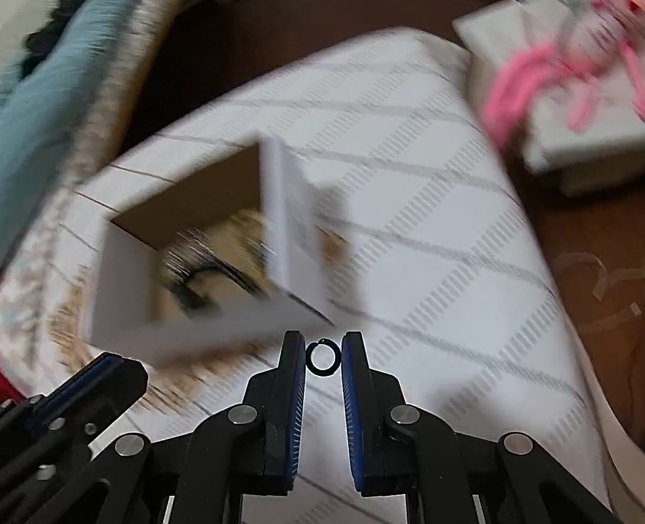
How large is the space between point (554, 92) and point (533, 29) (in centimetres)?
18.6

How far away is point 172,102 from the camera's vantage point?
134.7 centimetres

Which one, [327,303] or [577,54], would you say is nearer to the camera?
[327,303]

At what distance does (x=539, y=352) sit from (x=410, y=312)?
0.276ft

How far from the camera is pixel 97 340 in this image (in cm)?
24.0

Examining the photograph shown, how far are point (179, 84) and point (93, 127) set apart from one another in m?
0.95

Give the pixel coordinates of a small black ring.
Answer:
[323,355]

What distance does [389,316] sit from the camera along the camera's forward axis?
22.8cm

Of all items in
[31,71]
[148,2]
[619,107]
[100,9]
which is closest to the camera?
[619,107]

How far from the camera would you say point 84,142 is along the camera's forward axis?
0.59m

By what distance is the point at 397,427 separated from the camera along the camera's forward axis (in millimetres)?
74

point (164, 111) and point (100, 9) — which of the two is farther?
point (164, 111)

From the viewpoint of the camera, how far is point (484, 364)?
19.3 centimetres

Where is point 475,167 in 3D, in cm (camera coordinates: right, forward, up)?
(10.9, 24.1, 6.6)

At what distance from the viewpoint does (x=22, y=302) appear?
0.43 metres

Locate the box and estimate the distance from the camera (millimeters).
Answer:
(295, 231), 225 millimeters

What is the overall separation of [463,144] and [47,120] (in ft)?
2.21

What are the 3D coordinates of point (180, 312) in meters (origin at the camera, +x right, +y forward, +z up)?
(-0.120, 0.296, -0.043)

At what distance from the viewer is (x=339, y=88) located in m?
0.33
